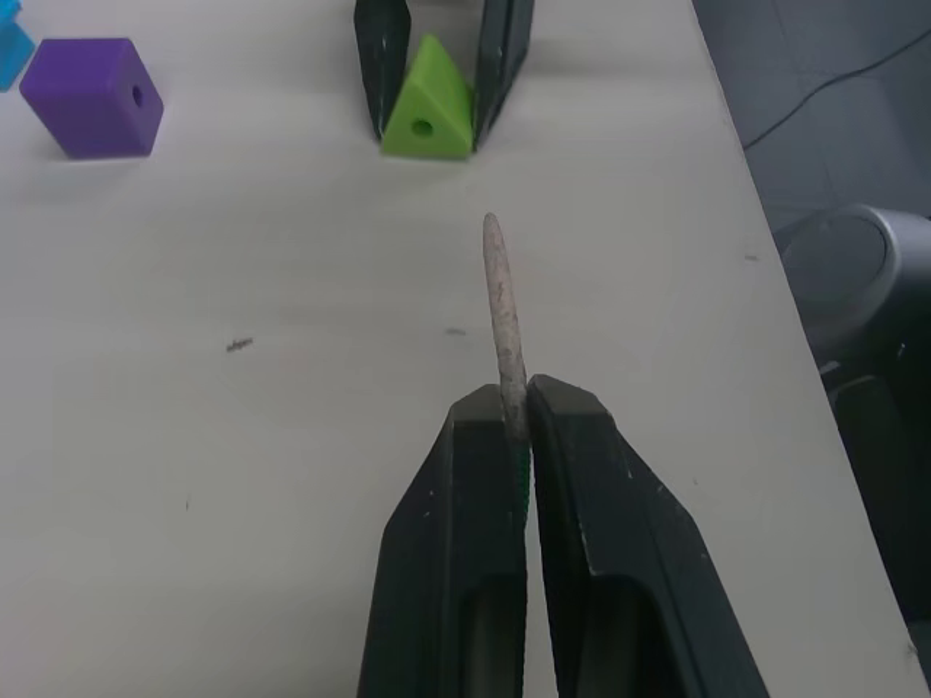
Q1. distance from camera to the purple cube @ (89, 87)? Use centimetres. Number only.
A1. 18.3

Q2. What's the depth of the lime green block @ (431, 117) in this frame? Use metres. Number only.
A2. 0.180

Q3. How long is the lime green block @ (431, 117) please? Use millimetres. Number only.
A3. 39

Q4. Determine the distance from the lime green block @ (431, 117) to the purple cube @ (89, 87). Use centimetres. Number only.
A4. 11.2

